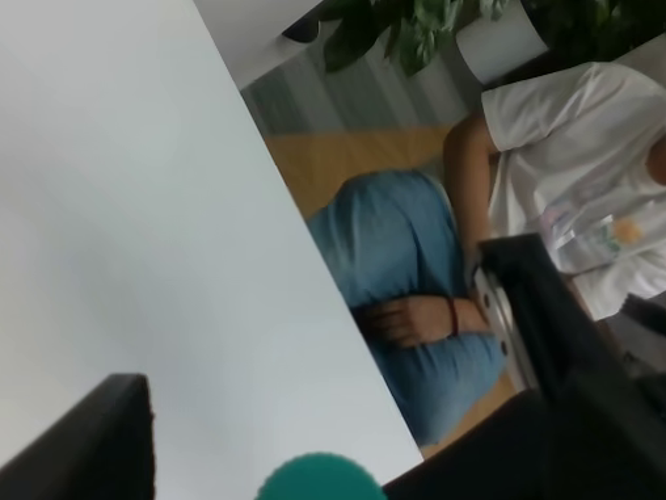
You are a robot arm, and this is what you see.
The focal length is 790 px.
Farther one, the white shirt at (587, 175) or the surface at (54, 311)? the white shirt at (587, 175)
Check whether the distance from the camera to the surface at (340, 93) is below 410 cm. yes
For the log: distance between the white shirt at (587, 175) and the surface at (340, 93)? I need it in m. about 1.425 m
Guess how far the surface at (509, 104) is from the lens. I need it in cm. about 137.2 cm
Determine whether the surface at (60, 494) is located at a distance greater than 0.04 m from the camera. yes
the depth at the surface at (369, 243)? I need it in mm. about 1281 mm
